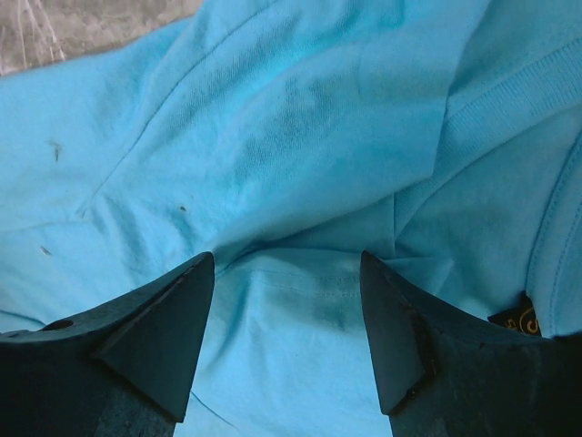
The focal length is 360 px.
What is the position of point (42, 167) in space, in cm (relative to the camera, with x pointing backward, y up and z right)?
(-20.8, 2.9, -15.1)

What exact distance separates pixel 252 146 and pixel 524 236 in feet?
0.350

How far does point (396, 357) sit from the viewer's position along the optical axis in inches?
3.55

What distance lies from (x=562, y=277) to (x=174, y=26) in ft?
0.576

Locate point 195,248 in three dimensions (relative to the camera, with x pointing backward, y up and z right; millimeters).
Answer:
(-180, -16, -52)

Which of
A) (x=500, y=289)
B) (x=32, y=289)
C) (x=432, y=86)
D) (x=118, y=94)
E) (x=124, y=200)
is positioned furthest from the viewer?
(x=32, y=289)

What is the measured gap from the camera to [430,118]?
0.393 feet

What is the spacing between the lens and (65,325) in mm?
74

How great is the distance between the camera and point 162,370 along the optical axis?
0.093 metres

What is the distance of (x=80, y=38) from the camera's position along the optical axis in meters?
0.165

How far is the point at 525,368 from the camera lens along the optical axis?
1.75 inches

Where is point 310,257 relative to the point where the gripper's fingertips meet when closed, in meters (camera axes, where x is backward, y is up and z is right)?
(-0.009, 0.001, 0.011)

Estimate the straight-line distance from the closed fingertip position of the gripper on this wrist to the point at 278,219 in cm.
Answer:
1.8

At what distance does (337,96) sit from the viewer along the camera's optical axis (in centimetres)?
12.6

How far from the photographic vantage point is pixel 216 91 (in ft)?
0.479

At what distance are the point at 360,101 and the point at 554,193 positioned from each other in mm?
72

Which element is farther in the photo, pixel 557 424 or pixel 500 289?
pixel 500 289

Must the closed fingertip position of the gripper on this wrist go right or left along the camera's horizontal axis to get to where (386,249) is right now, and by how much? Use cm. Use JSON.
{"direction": "right", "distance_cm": 4.1}

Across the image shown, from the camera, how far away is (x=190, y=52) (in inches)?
5.62

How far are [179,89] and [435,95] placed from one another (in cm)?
10.2

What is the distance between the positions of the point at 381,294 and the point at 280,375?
4.62 inches

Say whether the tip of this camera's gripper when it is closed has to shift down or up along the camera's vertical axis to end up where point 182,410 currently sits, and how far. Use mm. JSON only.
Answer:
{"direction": "down", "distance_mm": 42}

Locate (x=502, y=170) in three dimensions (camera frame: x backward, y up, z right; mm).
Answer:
(-120, 16, 69)

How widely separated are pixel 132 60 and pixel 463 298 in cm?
17.3

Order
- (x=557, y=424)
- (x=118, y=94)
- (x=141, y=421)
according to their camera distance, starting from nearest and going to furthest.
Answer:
(x=557, y=424) → (x=141, y=421) → (x=118, y=94)

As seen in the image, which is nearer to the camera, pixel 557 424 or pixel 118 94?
pixel 557 424

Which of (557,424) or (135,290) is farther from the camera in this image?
(135,290)
